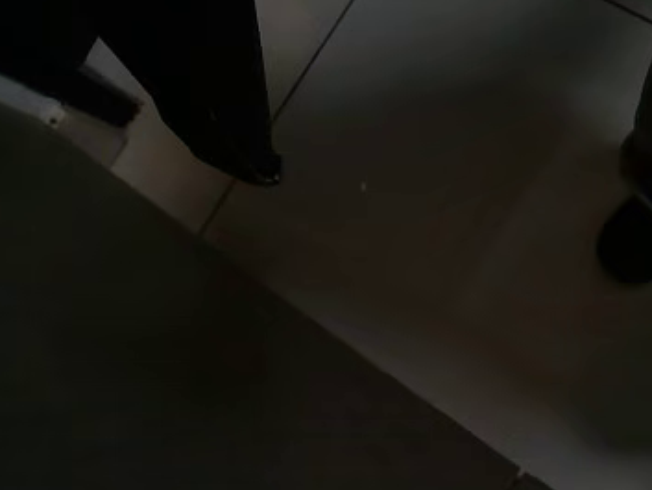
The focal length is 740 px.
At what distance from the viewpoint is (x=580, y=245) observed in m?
0.627

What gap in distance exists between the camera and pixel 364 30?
2.417 feet

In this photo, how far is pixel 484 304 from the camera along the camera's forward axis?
2.133 ft

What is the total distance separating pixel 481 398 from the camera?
63.6cm

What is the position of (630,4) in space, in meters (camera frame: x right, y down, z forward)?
(0.280, -0.222, 0.646)

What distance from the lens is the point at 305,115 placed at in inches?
29.49

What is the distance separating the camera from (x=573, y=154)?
0.643 m

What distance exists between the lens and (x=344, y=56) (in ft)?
2.430

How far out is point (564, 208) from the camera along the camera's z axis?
2.095 ft

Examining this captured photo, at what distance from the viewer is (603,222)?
62.2cm
